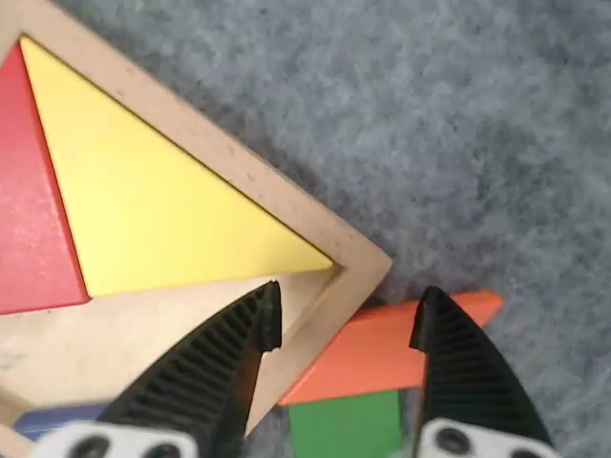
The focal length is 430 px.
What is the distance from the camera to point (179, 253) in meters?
0.119

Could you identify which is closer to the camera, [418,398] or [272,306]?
[272,306]

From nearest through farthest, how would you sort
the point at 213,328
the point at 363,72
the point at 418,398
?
the point at 213,328, the point at 363,72, the point at 418,398

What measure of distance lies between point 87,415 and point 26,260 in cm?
5.1

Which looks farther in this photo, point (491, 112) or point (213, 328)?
point (491, 112)

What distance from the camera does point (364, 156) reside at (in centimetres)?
12.5

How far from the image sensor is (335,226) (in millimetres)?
121

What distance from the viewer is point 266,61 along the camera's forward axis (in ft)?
0.387

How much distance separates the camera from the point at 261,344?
0.110 metres

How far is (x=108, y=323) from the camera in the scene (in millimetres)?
131

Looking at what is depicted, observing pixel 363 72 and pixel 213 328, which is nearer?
pixel 213 328

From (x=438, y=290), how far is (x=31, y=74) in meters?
0.118

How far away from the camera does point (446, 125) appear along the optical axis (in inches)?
4.90

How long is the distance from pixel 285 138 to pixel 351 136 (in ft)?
0.062

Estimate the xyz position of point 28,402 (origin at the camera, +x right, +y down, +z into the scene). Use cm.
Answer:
(-9.1, 5.5, 13.6)

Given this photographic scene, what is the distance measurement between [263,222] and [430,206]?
0.050m

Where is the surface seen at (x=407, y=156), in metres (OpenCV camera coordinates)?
(0.027, -0.021, 0.126)

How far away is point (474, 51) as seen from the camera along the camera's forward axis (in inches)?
4.73

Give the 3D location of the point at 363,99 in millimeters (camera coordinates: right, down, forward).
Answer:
(14, -37, 122)

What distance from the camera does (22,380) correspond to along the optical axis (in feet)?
0.440

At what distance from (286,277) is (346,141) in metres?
0.044

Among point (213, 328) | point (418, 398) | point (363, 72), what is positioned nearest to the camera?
point (213, 328)

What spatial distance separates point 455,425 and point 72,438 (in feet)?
0.207
